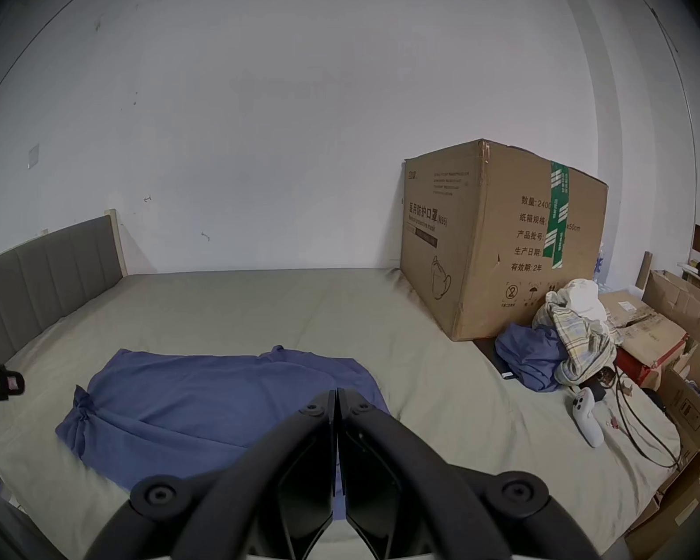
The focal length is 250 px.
The z-distance from the camera to pixel 241,235 is 107.0cm.
From where the picture was taken, pixel 496,202 is about 48.3cm away.
The distance between the lens and pixel 150,281 is 95.7cm.
